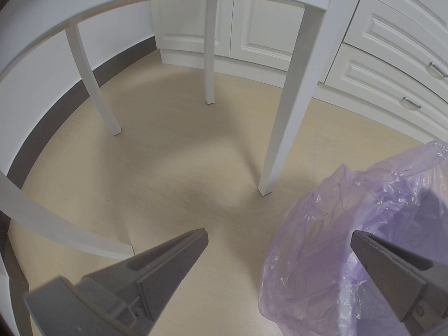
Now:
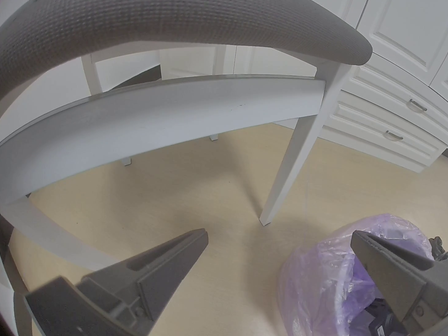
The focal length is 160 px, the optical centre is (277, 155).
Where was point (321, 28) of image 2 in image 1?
moved
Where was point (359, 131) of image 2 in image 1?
[374, 96]
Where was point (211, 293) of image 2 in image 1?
[200, 273]
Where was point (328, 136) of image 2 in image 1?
[339, 101]
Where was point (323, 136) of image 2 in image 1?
[331, 101]
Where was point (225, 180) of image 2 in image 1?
[221, 145]
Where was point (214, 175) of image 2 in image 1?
[208, 140]
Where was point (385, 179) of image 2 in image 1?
[401, 151]
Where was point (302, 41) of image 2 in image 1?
moved
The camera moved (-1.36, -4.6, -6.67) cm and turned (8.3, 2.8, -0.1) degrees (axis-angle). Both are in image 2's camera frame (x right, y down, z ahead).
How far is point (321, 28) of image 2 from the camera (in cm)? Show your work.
In image 1: it moved, so can't triangulate
Depth ≈ 7.4 cm
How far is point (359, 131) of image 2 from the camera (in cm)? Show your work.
In image 1: (374, 96)
Lens distortion: too large to triangulate
Depth ≈ 70.3 cm
